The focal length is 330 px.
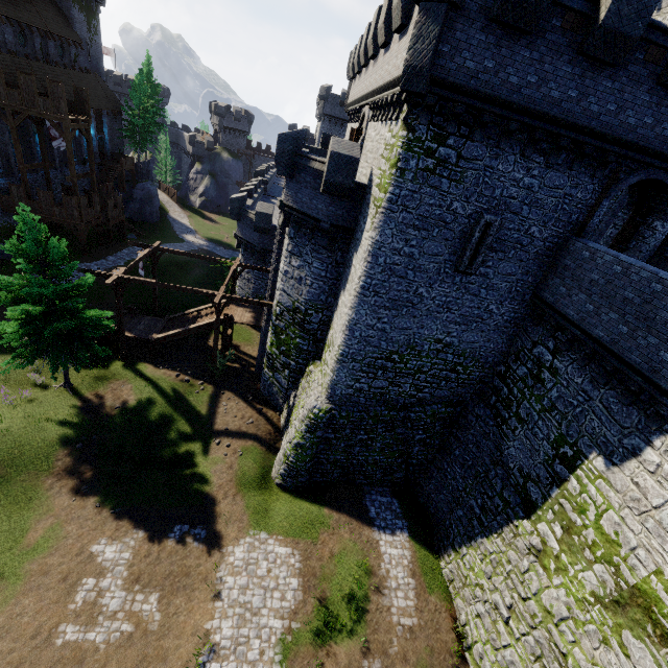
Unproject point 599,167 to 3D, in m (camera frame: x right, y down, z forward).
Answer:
(9.73, -6.10, 12.23)

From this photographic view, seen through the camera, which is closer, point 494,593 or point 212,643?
point 212,643

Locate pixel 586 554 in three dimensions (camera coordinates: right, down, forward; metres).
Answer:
(8.45, 7.40, 11.20)

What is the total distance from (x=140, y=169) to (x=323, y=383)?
51162mm

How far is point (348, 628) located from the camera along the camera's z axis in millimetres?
13852

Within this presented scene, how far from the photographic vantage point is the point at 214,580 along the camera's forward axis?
14461 mm

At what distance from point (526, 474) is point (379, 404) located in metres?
7.19

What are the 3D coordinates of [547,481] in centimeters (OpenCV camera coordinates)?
(837, 579, 1310)

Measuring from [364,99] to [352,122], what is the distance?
5637mm

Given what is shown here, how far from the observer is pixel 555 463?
12.9 m

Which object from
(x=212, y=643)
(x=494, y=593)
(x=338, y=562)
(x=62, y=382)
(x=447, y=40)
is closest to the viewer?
(x=447, y=40)

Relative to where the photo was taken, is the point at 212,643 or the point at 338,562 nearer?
the point at 212,643

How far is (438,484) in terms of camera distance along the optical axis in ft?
60.5

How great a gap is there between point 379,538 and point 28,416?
20.3 metres

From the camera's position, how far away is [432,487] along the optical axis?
18.7m

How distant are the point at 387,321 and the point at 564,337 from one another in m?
7.09

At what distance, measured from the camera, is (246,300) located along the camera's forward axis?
21.7 meters

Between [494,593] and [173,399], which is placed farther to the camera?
[173,399]

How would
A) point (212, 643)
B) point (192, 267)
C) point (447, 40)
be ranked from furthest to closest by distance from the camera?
point (192, 267) > point (212, 643) > point (447, 40)

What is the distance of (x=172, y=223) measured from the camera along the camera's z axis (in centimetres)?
5312

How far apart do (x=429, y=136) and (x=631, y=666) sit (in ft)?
56.1

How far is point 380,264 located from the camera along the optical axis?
13.8 metres

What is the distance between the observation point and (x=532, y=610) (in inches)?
483
